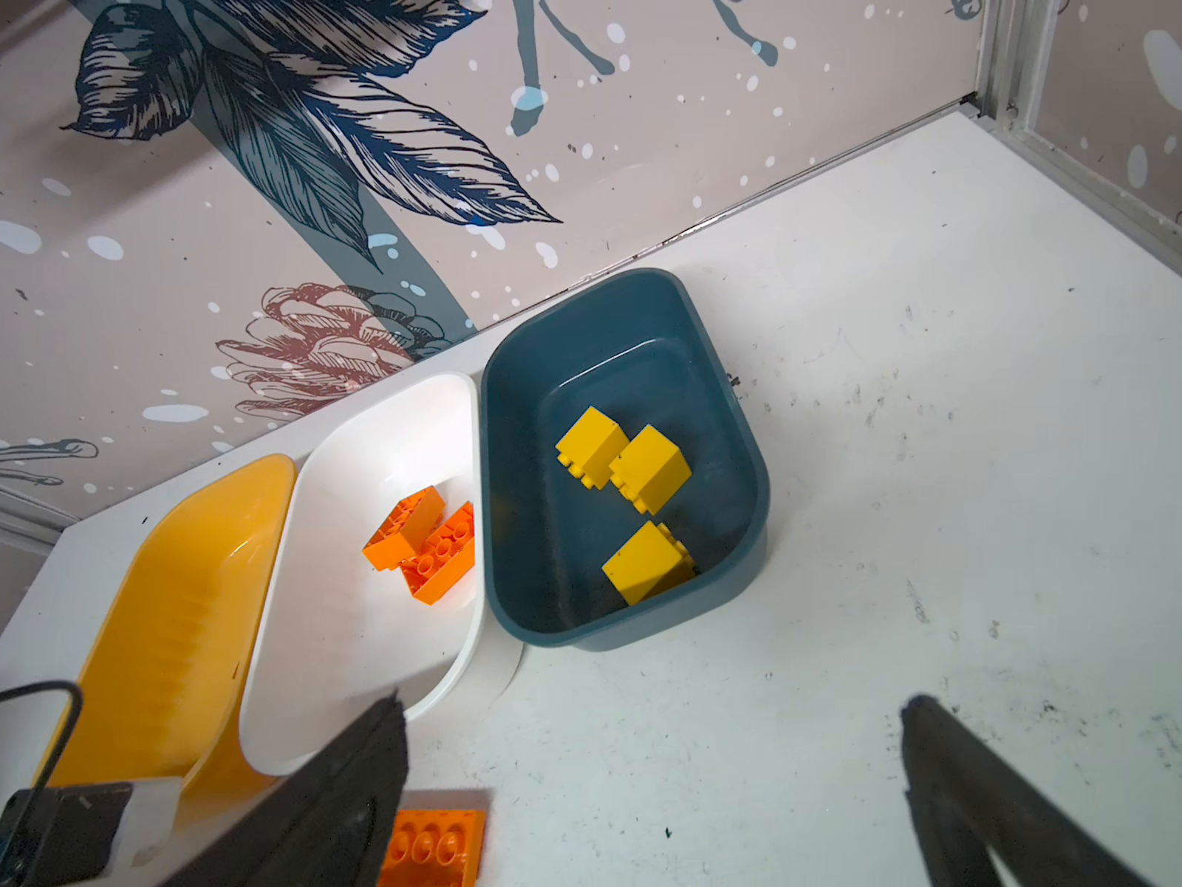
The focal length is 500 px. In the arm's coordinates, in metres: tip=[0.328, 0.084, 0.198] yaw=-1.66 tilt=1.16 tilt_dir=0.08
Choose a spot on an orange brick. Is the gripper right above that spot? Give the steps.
Orange brick: at (417, 512)
Going straight down, the gripper lands at: (798, 793)
Offset right in the picture ≈ -0.237 m
Offset up in the picture ≈ 0.166 m
Picture right, in the arm's axes = (cos(yaw), sin(yaw)) = (cos(-1.66), sin(-1.66)) = (-0.089, -0.996)
Picture up, in the arm's axes = (-sin(yaw), cos(yaw)) = (0.996, -0.089)
Move = offset right × picture right + offset up × picture up = -0.237 × (-0.089, -0.996) + 0.166 × (0.996, -0.089) = (0.186, 0.221) m
New position = tip + move = (0.328, 0.084) + (0.186, 0.221) = (0.514, 0.305) m
Length of the move = √(0.186² + 0.221²) = 0.289 m
Lined up (within 0.02 m)? 0.289 ≥ 0.02, so no
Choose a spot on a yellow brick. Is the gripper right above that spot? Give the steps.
Yellow brick: at (649, 469)
Going straight down, the gripper lands at: (798, 793)
Offset right in the picture ≈ -0.058 m
Offset up in the picture ≈ 0.159 m
Picture right, in the arm's axes = (cos(yaw), sin(yaw)) = (cos(-1.66), sin(-1.66)) = (-0.089, -0.996)
Picture up, in the arm's axes = (-sin(yaw), cos(yaw)) = (0.996, -0.089)
Move = offset right × picture right + offset up × picture up = -0.058 × (-0.089, -0.996) + 0.159 × (0.996, -0.089) = (0.164, 0.044) m
New position = tip + move = (0.328, 0.084) + (0.164, 0.044) = (0.492, 0.128) m
Length of the move = √(0.164² + 0.044²) = 0.170 m
Lined up (within 0.02 m)? 0.170 ≥ 0.02, so no
